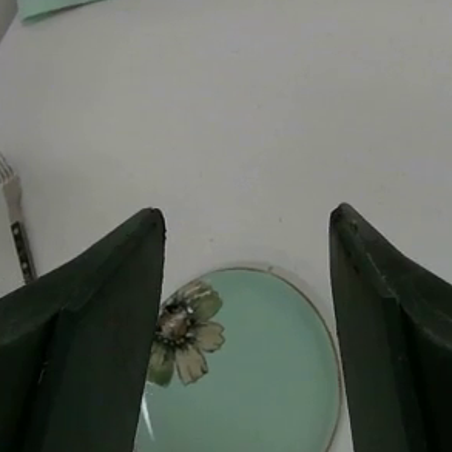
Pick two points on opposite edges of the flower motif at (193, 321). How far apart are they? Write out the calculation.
Physical size ≈ 8.7 cm
Endpoints: (180, 379), (202, 281)
Size in the image = √((202 − 180)² + (379 − 281)²) = 100 px
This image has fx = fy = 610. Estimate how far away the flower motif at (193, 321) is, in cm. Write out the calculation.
Distance = focal length × physical size ÷ size in the image = 610 × 8.7 ÷ 100 = 53.1 cm
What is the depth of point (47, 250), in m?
0.67
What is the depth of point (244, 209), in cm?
59.0
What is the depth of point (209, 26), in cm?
71.1
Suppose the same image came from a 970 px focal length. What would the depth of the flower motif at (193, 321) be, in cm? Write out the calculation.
Distance = focal length × physical size ÷ size in the image = 970 × 8.7 ÷ 100 = 84.4 cm
